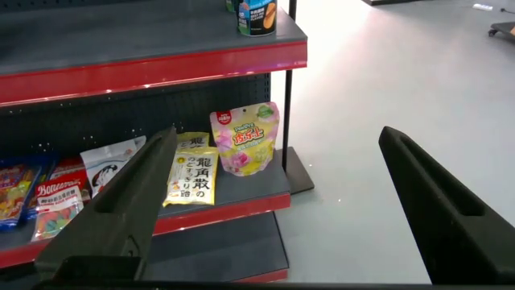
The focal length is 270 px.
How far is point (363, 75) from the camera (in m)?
2.22
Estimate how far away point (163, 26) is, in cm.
47.4
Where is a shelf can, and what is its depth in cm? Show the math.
Location: (257, 16)
Opposite edges: (237, 18), (276, 18)
Span in pixels = 276 − 237 = 39 px
Actual span ≈ 6.1 cm
Distance = focal length × actual span / span in pixels = 270 × 6.1 / 39 = 42.2 cm
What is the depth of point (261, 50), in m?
0.41
